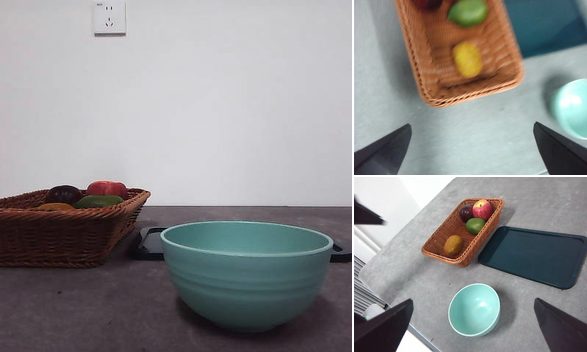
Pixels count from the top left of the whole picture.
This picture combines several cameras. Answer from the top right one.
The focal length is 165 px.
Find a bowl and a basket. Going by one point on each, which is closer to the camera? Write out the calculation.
Bowl: at (572, 108), depth ≈ 38.9 cm
Basket: at (440, 58), depth ≈ 34.7 cm
Comparison: 34.7 < 38.9
Closer to the camera: basket
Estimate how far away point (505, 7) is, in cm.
40.3
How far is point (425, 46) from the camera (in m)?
0.335
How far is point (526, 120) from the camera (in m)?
0.367
